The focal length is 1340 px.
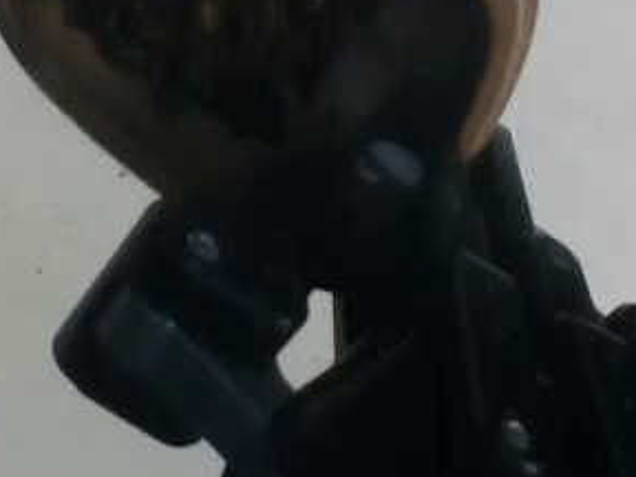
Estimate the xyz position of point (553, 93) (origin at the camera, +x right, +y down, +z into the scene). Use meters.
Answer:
(0.097, -0.059, 0.571)

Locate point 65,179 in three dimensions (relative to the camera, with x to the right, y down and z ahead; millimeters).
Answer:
(-87, -20, 461)

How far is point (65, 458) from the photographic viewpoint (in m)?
0.554

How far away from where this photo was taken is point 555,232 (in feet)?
2.093

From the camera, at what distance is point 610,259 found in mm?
681

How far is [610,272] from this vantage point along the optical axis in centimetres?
68.2

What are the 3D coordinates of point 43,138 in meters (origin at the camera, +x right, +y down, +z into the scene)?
(-0.091, -0.033, 0.445)

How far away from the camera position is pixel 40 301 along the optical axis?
19.32 inches

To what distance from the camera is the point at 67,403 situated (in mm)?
533

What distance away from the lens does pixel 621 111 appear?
60.6 cm

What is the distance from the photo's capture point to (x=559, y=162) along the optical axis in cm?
60.6

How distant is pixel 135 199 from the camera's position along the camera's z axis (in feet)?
1.589
